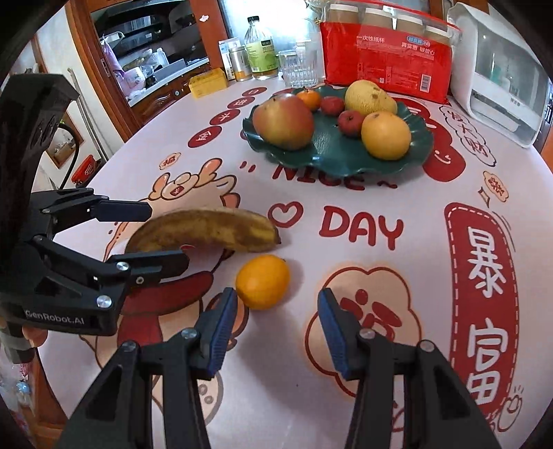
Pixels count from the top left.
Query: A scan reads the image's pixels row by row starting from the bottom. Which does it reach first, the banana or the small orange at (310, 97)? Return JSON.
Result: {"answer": "the banana"}
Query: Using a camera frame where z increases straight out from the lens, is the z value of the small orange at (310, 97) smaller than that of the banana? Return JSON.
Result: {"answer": "no"}
